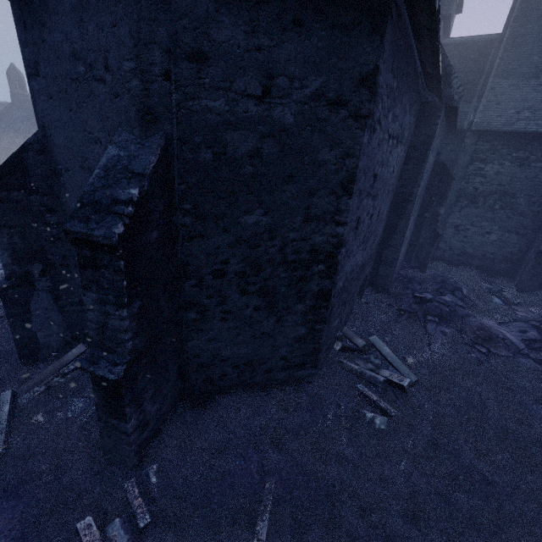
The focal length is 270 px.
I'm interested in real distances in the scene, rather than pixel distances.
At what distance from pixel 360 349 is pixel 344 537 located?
3981 millimetres

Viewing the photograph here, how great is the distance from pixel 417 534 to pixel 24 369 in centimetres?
769

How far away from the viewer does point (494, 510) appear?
14.1ft

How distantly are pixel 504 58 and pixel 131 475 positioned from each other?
20618 millimetres

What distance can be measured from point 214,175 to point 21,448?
5.41 meters

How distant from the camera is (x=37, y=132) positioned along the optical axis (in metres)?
4.65

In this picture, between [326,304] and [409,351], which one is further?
[409,351]

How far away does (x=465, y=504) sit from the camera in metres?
4.20

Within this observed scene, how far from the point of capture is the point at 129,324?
3.55 metres

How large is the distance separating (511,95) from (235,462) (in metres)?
18.0

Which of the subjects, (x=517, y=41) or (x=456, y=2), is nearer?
(x=517, y=41)

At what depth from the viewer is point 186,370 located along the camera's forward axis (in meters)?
5.17

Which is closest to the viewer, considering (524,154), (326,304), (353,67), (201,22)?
(201,22)

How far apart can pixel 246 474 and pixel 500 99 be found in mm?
17745

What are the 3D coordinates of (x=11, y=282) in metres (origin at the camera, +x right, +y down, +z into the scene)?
(-5.03, 0.22, 5.25)

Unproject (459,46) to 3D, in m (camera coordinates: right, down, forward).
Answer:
(10.30, -12.29, 14.81)

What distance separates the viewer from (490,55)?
13.9m

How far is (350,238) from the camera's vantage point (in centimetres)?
546

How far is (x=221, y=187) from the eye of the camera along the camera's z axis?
4004 millimetres

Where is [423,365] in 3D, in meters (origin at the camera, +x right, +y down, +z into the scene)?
(4.04, 2.49, 7.16)

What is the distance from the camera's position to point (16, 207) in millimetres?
4855

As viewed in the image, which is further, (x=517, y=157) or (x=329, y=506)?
(x=517, y=157)

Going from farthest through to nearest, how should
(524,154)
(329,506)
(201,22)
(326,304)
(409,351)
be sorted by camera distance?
(524,154) → (409,351) → (326,304) → (329,506) → (201,22)
